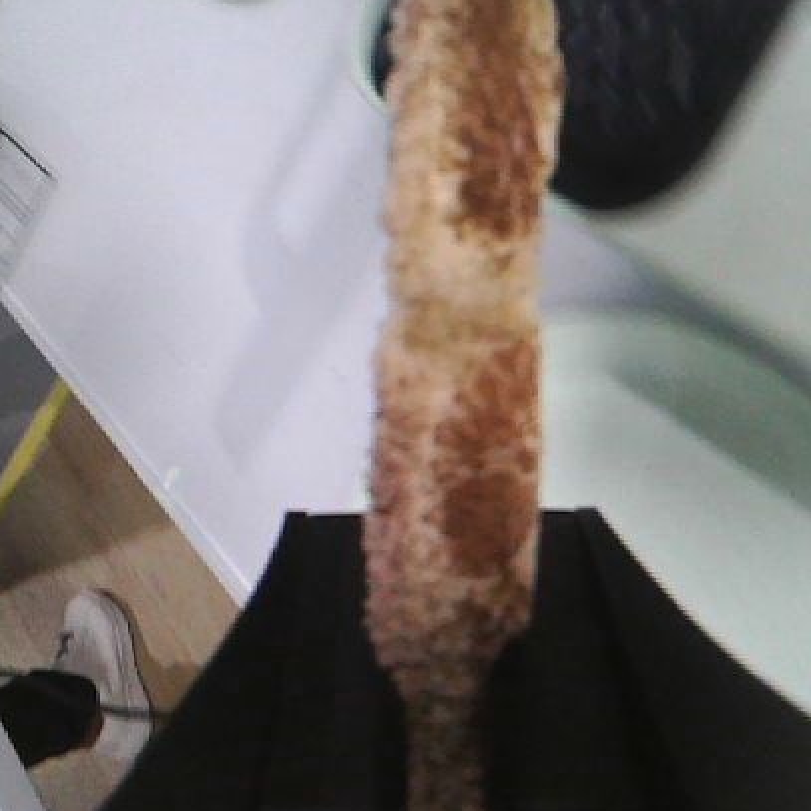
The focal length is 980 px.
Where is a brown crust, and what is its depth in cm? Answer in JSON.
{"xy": [477, 78], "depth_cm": 7.8}
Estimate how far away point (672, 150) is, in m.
0.258
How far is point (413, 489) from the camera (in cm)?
8.1
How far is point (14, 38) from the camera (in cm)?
63.1
